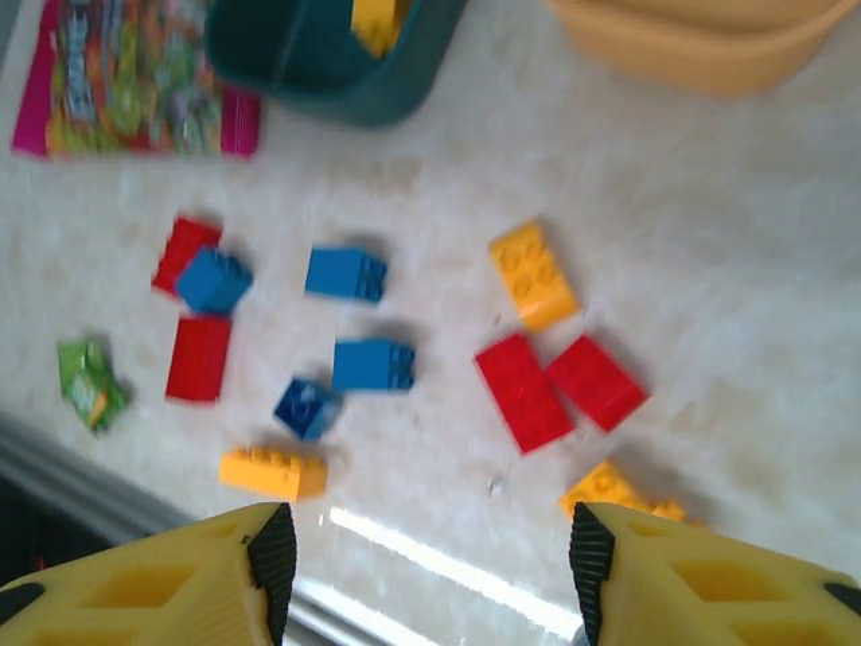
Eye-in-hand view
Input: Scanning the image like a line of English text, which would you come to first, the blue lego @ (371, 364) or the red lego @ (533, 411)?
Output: The blue lego.
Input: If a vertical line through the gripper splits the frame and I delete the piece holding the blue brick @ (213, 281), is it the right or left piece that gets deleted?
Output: Left.
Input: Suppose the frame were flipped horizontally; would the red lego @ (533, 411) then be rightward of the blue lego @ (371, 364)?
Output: No.
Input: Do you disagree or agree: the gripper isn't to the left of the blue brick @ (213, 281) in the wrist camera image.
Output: Agree.
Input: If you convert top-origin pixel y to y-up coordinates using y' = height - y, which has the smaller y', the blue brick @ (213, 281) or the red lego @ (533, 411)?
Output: The red lego.
